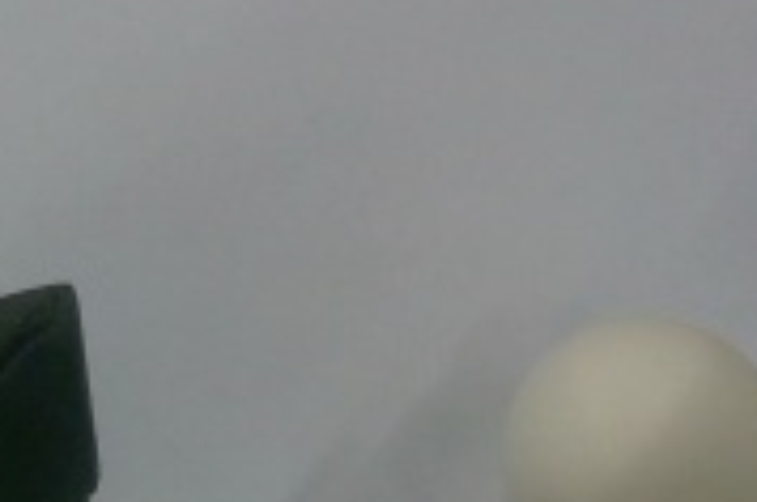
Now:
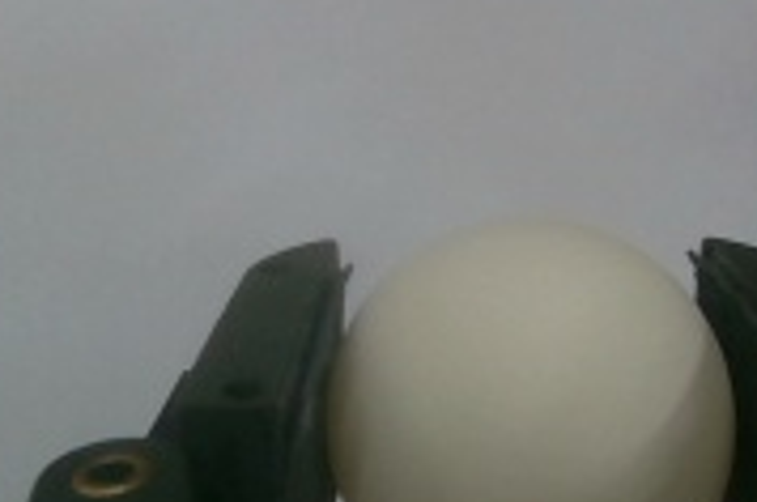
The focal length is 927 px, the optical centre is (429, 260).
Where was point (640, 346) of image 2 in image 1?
moved
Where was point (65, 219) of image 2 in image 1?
out of view
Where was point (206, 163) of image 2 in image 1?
out of view
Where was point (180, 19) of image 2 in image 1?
out of view
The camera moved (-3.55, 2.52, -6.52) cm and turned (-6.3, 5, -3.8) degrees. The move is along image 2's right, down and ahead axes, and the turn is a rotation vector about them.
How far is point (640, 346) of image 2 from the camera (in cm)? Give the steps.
Match in image 1: it moved, so can't triangulate
Estimated depth ≈ 7.1 cm
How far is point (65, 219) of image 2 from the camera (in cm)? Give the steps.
Match in image 1: out of view, so can't triangulate
Estimated depth ≈ 19.0 cm
